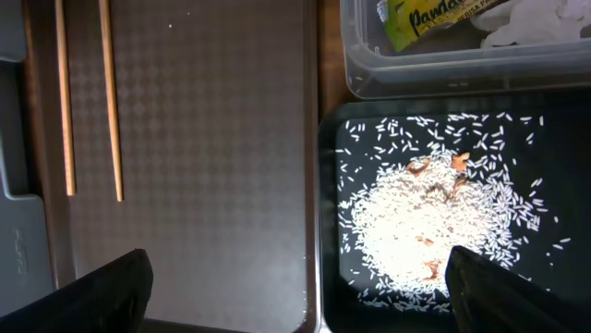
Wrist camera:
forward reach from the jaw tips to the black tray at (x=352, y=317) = 0.114 m
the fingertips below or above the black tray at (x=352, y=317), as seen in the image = Above
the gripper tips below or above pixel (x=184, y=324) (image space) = Above
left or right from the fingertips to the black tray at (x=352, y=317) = Right
